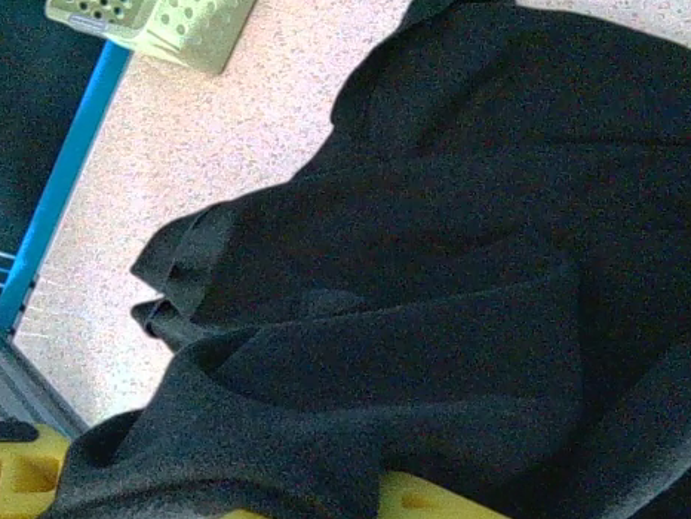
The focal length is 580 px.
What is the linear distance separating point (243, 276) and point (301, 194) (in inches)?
2.63

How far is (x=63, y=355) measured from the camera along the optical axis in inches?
22.07

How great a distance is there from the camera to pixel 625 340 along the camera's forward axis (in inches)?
10.08

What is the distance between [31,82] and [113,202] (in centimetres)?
19.3

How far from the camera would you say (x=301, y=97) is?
17.92 inches

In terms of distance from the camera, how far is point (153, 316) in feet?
1.44

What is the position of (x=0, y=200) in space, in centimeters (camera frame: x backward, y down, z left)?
(-66.1, -6.6, 38.9)

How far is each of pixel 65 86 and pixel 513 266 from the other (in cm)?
58.7

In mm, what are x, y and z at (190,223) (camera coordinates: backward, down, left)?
(-394, -24, 104)

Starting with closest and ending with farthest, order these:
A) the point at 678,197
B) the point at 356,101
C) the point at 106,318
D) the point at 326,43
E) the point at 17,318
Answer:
the point at 678,197 < the point at 356,101 < the point at 326,43 < the point at 106,318 < the point at 17,318

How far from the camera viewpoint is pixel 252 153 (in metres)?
0.47

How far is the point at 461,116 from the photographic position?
1.120ft

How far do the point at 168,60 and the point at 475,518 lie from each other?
558 mm

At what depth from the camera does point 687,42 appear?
29.6cm

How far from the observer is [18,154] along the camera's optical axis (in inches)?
25.94

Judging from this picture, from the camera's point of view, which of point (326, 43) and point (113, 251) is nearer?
point (326, 43)

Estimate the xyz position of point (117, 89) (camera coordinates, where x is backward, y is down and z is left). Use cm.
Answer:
(-63.1, -18.1, 24.3)

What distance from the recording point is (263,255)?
385 mm

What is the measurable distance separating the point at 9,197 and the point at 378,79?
0.50 metres

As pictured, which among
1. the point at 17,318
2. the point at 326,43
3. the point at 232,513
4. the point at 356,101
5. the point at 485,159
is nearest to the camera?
the point at 232,513

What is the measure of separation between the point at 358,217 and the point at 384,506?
11.42 inches

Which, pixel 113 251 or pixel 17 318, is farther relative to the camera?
pixel 17 318
